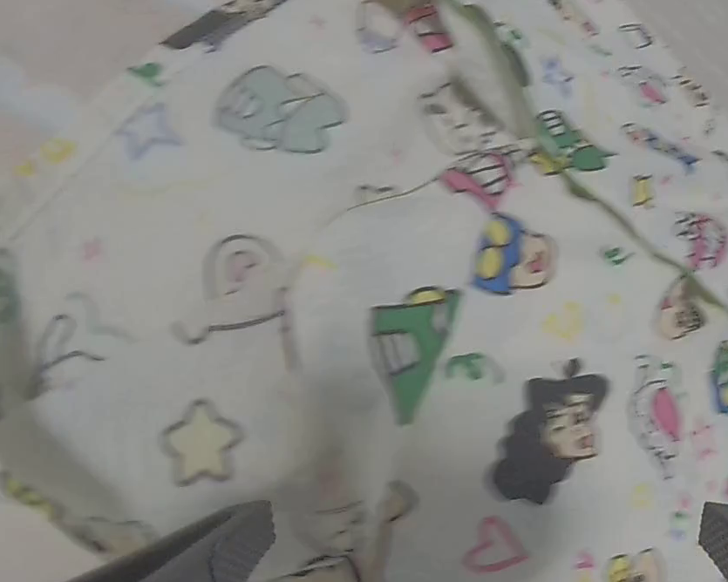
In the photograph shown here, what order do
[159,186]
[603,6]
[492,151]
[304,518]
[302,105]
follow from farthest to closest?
[603,6] → [492,151] → [302,105] → [159,186] → [304,518]

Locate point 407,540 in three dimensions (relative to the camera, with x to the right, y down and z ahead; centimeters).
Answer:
(1.1, 7.9, 13.3)

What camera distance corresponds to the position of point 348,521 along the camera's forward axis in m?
0.13

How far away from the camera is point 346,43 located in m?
0.19

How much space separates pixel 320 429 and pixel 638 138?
25.3 centimetres

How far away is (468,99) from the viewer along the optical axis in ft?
0.65

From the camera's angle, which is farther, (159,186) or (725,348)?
(725,348)

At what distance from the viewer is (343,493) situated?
0.13 meters

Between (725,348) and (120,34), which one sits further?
(725,348)

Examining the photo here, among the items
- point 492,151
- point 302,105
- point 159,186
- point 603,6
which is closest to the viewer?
point 159,186

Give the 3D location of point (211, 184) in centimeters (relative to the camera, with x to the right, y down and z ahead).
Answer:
(-5.2, -3.5, 15.3)

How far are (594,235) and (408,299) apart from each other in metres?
0.11

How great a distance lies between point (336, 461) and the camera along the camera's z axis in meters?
0.14

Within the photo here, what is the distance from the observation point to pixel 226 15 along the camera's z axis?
0.18m

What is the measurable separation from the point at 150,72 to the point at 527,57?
190mm

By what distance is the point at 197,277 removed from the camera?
14.2cm

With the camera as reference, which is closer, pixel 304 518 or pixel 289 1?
pixel 304 518

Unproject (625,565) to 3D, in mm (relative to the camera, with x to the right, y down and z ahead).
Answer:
(103, 118, 149)

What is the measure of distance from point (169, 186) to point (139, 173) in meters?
0.01

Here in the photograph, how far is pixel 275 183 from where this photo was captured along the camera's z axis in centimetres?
16.0

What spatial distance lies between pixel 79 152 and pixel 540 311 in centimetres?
18.2

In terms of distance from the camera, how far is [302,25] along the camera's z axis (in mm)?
184
